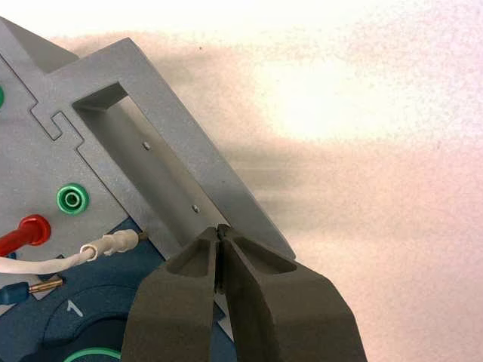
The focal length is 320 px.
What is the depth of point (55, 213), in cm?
14.1
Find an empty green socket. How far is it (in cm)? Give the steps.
Position in the image: (72, 200)
Endpoints: (56, 199), (89, 199)
Apparent span = 89 - 56 = 33 px
Physical span ~ 1.4 cm
Depth = focal length * physical span / apparent span = 320 * 1.4 / 33 = 13.6 cm
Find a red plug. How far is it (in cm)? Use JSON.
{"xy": [19, 231], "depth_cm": 13.4}
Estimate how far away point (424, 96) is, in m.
0.204
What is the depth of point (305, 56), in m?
0.205
